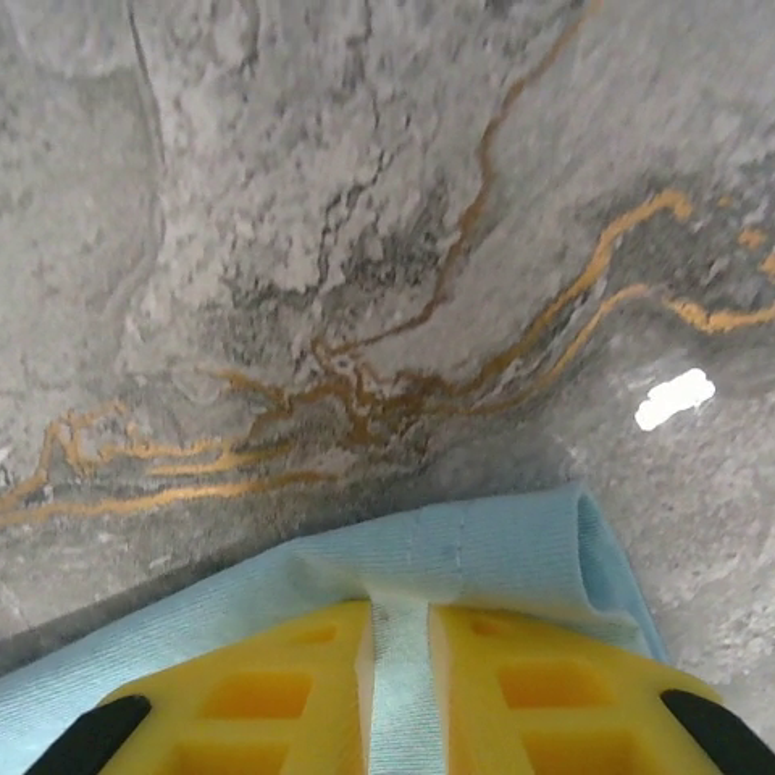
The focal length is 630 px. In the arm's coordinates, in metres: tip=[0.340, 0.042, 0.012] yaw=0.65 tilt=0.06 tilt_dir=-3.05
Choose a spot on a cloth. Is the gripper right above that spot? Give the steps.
Cloth: at (543, 556)
Spot straight below the gripper: (406, 626)
Gap right in the picture ≈ 0.017 m
Gap up in the picture ≈ 0.022 m
Picture right, in the arm's axes = (cos(yaw), sin(yaw)) = (cos(0.65), sin(0.65)) = (0.796, 0.605)
Picture up, in the arm's axes = (-sin(yaw), cos(yaw)) = (-0.605, 0.796)
Move = gap right × picture right + gap up × picture up = 0.017 × (0.796, 0.605) + 0.022 × (-0.605, 0.796) = (0.000, 0.028) m
Target = tip + move = (0.340, 0.042) + (0.000, 0.028) = (0.340, 0.070) m
Length of the move = √(0.000² + 0.028²) = 0.028 m
Lined up (within 0.02 m)? 0.028 ≥ 0.02, so no
